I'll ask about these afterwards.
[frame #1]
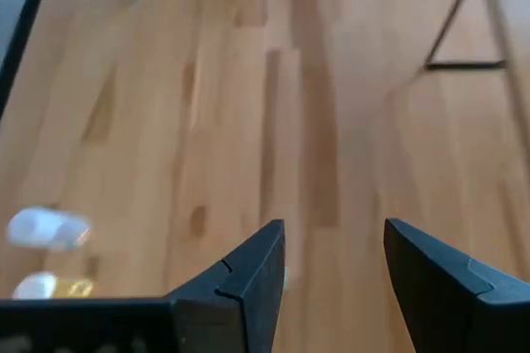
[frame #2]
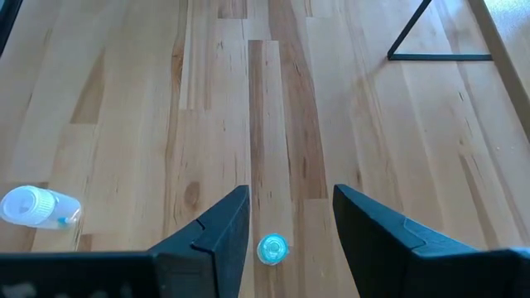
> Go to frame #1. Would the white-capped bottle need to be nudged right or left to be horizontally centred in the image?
Right
